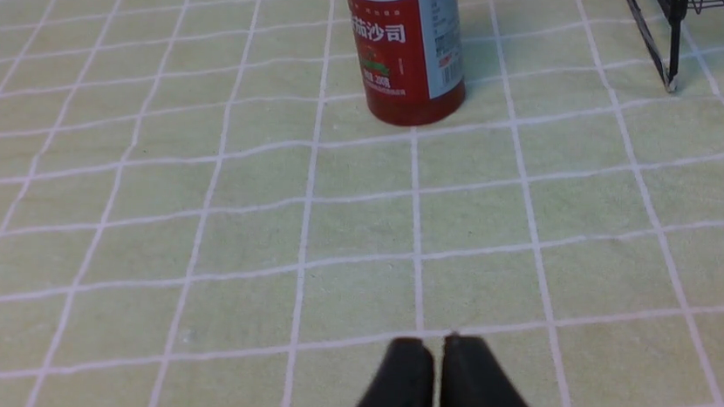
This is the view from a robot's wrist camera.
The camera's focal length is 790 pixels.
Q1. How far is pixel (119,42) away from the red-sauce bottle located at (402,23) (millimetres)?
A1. 226mm.

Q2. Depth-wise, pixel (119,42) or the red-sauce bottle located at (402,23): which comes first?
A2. The red-sauce bottle located at (402,23).

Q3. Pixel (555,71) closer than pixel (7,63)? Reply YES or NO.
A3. YES.

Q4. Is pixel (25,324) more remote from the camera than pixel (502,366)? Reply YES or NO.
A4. YES.

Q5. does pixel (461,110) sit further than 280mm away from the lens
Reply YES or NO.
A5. YES.

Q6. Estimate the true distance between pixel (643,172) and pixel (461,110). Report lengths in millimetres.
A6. 96mm.

